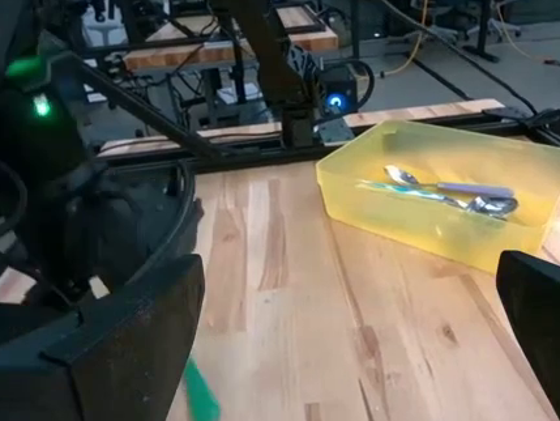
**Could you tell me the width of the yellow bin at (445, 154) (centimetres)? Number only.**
27.5

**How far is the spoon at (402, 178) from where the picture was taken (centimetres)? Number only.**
56.4

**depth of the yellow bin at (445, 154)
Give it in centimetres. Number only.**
58.7

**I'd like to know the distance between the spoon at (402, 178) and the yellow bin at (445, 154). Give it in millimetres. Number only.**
75

